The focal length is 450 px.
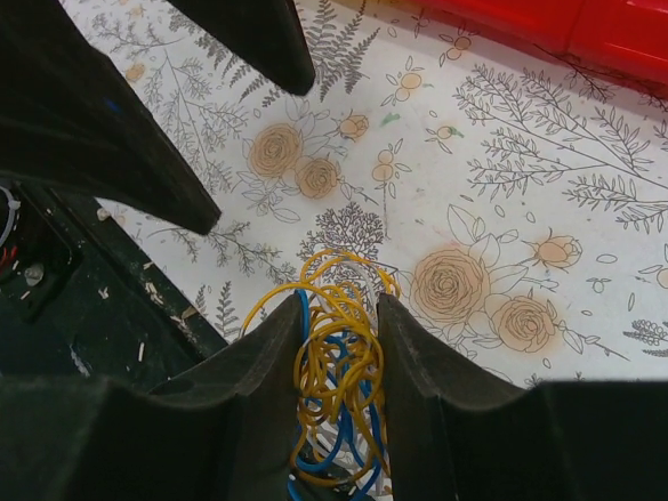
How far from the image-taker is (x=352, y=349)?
139mm

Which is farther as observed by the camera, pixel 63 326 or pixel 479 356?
pixel 63 326

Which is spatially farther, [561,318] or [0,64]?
[561,318]

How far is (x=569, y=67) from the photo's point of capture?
0.235 metres

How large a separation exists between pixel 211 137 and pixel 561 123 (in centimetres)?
23.0

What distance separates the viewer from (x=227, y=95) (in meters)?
0.331

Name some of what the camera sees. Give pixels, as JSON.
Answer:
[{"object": "cables", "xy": [339, 358]}]

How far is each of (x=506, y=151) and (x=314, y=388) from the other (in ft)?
0.567

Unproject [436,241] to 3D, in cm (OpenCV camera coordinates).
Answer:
(5.6, -0.5, 24.1)

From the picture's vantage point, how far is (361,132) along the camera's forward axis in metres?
0.277

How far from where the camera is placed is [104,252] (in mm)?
354

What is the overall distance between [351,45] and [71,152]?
0.221 meters

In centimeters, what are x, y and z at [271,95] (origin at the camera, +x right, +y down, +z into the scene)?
(-4.4, -10.9, 31.5)

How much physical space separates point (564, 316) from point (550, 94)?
0.390ft

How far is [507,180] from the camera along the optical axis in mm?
234

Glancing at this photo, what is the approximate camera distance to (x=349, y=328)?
138 mm

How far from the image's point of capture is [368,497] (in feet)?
0.737

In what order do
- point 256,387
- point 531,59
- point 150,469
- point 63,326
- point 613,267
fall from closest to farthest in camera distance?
point 150,469 < point 256,387 < point 613,267 < point 531,59 < point 63,326
